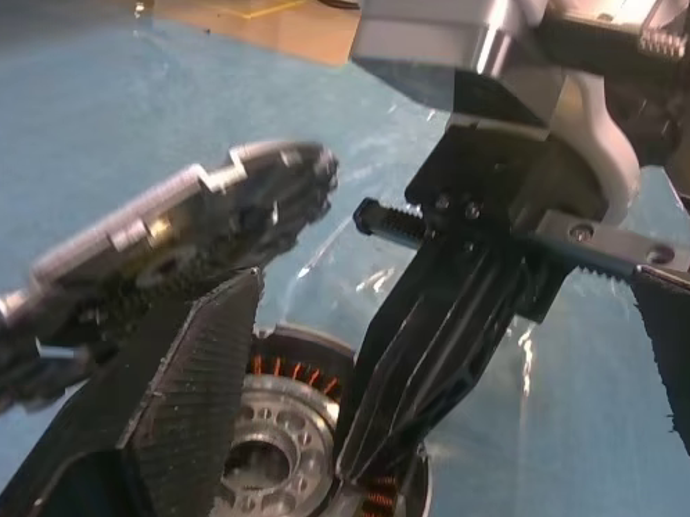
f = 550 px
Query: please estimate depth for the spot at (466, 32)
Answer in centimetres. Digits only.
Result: 10.2
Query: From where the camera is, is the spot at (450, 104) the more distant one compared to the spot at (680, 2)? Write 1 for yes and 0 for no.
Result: 0
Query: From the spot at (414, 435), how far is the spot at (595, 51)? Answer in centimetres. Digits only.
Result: 10.0
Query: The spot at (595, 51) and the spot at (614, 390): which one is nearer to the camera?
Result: spot at (595, 51)
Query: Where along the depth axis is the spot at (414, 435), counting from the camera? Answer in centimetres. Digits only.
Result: 14.3
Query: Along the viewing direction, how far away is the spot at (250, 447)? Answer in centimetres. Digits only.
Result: 15.2
